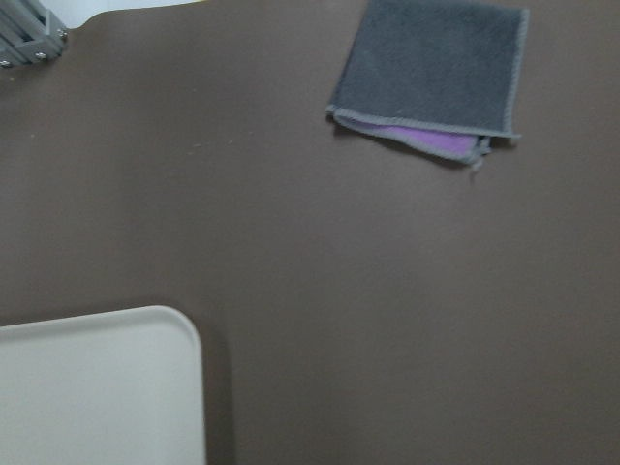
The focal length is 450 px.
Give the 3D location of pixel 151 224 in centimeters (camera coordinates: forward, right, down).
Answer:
(34.6, -12.3, -0.5)

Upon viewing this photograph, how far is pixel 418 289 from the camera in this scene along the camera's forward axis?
0.311 m

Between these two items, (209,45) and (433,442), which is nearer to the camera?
(433,442)

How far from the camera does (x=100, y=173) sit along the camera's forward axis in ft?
1.185

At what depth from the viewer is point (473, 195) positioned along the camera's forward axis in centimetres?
32.2

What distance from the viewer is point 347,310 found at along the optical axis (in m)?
0.313

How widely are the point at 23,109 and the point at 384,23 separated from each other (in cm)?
31.2

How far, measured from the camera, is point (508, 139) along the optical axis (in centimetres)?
32.9

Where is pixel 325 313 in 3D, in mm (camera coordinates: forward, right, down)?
(314, 10, 58)

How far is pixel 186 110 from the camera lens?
366 mm

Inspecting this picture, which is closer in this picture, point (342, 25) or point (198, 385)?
point (198, 385)

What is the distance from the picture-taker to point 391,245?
0.320 metres

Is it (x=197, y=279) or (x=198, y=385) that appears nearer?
(x=198, y=385)

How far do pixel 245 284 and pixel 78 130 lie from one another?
0.645 feet

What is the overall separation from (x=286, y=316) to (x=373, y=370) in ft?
0.230

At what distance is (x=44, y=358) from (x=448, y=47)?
0.381 m

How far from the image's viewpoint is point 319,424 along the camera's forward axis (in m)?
0.297

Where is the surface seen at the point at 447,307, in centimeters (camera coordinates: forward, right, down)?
(30.6, 9.3, 5.2)

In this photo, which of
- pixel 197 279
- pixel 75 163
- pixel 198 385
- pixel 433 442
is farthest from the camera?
pixel 75 163

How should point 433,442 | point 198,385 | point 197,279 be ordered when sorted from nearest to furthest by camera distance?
point 433,442 < point 198,385 < point 197,279

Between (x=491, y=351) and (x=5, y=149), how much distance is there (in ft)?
1.358

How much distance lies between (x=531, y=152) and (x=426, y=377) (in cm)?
17.7

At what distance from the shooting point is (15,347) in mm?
333
